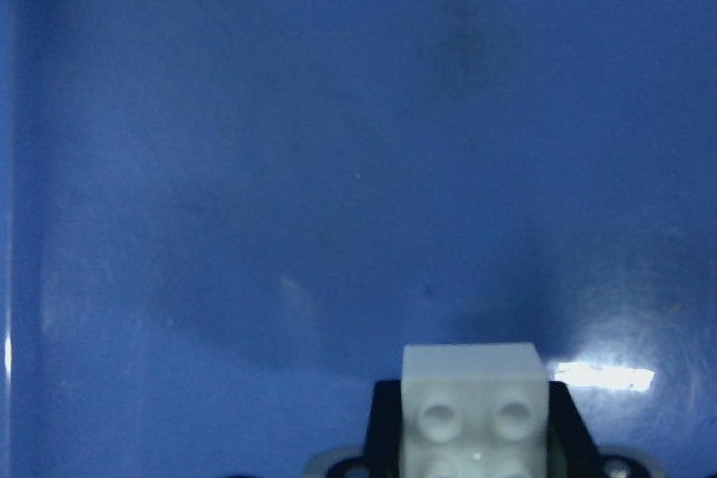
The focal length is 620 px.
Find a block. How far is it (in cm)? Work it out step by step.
Pixel: (473, 398)
Edge pixels: (404, 426), (546, 426)
Size in the image = 546 − 404 = 142 px
True size ≈ 3.1 cm
Distance from the camera = focal length × true size / size in the image = 620 × 3.1 / 142 = 13.5 cm
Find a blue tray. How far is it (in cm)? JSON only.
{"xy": [332, 120], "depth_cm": 15.9}
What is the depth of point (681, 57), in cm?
15.9
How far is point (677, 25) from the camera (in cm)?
15.8
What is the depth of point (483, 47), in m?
0.16
